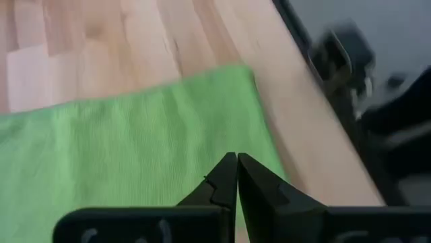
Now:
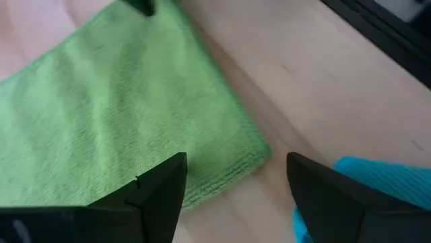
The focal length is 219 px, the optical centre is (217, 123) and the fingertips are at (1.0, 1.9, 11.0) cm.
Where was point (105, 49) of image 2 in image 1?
[203, 105]
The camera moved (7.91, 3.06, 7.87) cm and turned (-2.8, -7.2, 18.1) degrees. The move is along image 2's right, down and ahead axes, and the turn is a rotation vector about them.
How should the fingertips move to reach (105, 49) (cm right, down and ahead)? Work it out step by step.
In image 1: (203, 105)
Lens distortion: small
Without the rotation = (203, 105) rotated by (2.8, 7.2, -18.1) degrees = (223, 95)
Parallax in x = 223 - 105 = 118 px
Pixels from centre = 223 - 217 = 6 px
Depth = (focal length · move right - pixels from centre · move ahead) / parallax = (219 · 7.91 - 6 · 7.87) / 118 = (1732.29 - 47.22) / 118 = 1685.07 / 118 = 14.3 cm
Right of the camera = (x - centre x) · depth / focal length = (105 - 217) · 14.3 / 219 = -7.3 cm
Down from the camera = (y - centre y) · depth / focal length = (49 - 123) · 14.3 / 219 = -4.8 cm
From the fingertips = (right, down, depth) - fingertips = (-7.3, -4.8, 14.3) - (1.0, 1.9, 11.0) = (-8.3, -6.7, 3.3) cm
Would closing now pinch that exact spot? no
